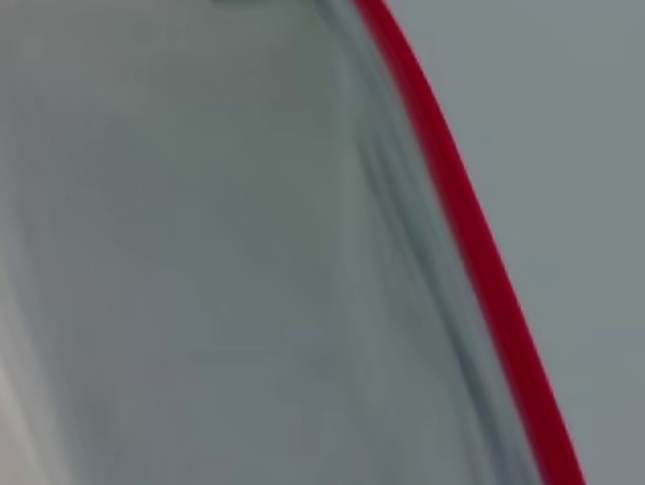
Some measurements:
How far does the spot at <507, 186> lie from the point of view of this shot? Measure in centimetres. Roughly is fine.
Close to 37 cm.
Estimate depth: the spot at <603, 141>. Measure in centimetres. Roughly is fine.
Approximately 37 cm.
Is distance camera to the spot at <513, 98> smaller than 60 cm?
Yes
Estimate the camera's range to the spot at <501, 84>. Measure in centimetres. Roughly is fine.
Estimated at 37 cm.
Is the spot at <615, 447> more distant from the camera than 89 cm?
No
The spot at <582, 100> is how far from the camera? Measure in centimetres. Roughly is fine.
The spot at <582, 100> sits about 37 cm away.
